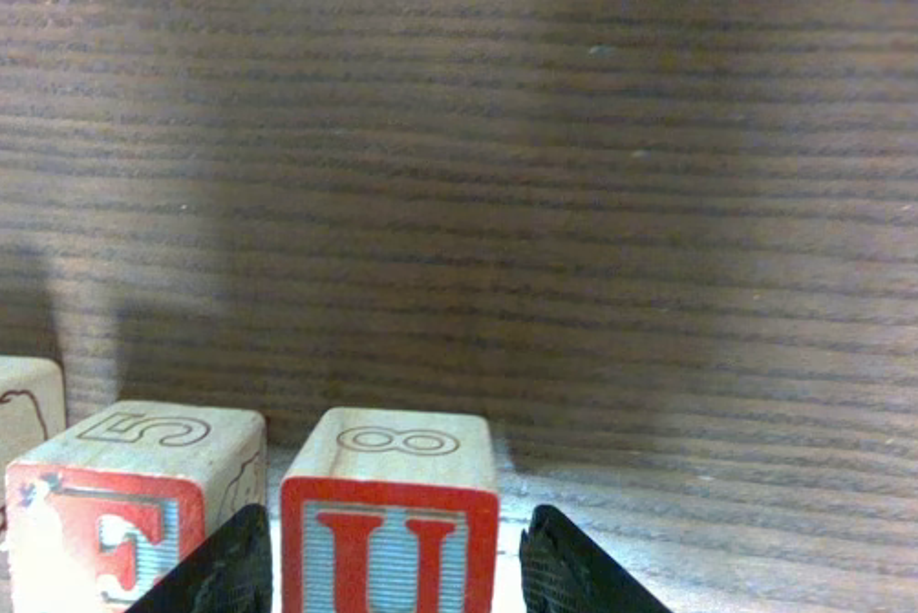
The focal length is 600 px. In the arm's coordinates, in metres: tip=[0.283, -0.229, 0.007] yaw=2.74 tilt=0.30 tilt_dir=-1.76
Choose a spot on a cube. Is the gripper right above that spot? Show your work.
Cube: at (125, 491)
Where the gripper would land: (386, 539)
Offset right in the picture ≈ -0.036 m
Offset up in the picture ≈ 0.012 m
Picture right, in the arm's axes = (cos(yaw), sin(yaw)) = (cos(2.74), sin(2.74)) = (-0.920, 0.391)
Picture up, in the arm's axes = (-sin(yaw), cos(yaw)) = (-0.391, -0.920)
Move = offset right × picture right + offset up × picture up = -0.036 × (-0.920, 0.391) + 0.012 × (-0.391, -0.920) = (0.028, -0.025) m
Target = tip + move = (0.283, -0.229) + (0.028, -0.025) = (0.311, -0.254) m
Length of the move = √(0.028² + (-0.025)²) = 0.038 m
Lined up (within 0.02 m)? 0.038 ≥ 0.02, so no
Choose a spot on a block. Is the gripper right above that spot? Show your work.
Block: at (390, 493)
Where the gripper would land: (386, 539)
Offset right in the picture ≈ 0.001 m
Offset up in the picture ≈ 0.015 m
Picture right, in the arm's axes = (cos(yaw), sin(yaw)) = (cos(2.74), sin(2.74)) = (-0.920, 0.391)
Picture up, in the arm's axes = (-sin(yaw), cos(yaw)) = (-0.391, -0.920)
Move = offset right × picture right + offset up × picture up = 0.001 × (-0.920, 0.391) + 0.015 × (-0.391, -0.920) = (-0.007, -0.013) m
Target = tip + move = (0.283, -0.229) + (-0.007, -0.013) = (0.276, -0.242) m
Length of the move = √((-0.007)² + (-0.013)²) = 0.015 m
Lined up (within 0.02 m)? 0.015 < 0.02, so yes
